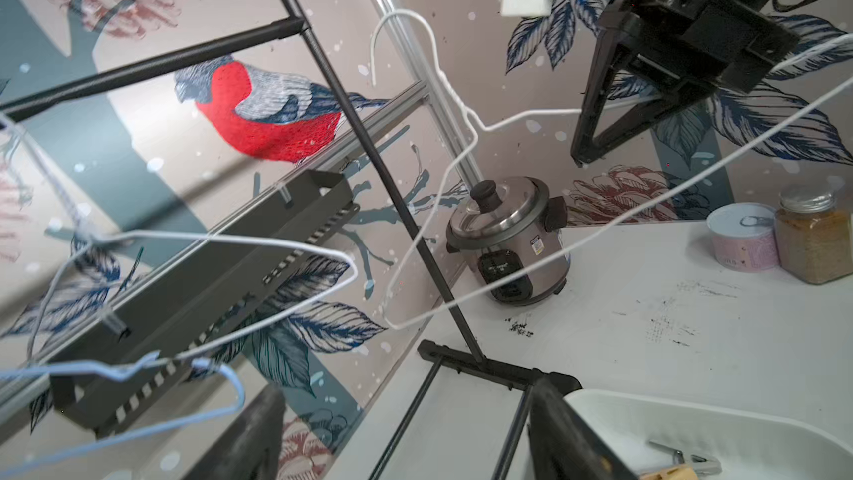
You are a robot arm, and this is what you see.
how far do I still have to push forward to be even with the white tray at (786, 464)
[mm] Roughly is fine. 111 millimetres
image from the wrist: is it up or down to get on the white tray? Down
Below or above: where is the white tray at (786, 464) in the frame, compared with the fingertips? Below
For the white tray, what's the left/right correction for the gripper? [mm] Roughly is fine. Right by 350 millimetres
